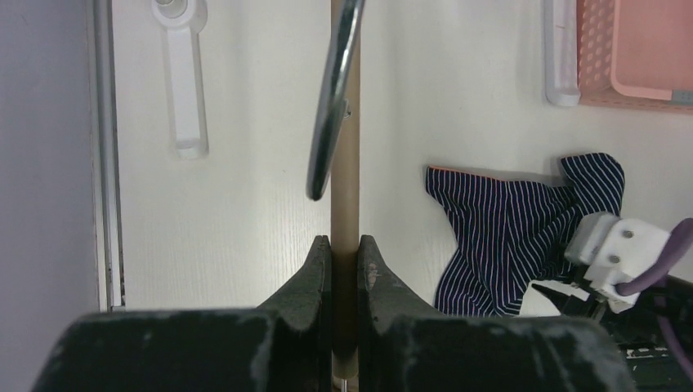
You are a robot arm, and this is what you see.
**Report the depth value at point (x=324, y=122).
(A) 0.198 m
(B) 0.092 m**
B

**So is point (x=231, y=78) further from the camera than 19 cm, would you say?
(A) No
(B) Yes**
B

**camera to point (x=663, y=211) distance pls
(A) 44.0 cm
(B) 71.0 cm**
A

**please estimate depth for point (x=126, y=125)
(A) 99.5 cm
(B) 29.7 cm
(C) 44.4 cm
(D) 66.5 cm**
C

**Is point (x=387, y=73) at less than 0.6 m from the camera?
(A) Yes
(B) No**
A

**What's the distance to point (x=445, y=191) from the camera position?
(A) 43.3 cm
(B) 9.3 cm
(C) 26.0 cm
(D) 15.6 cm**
A

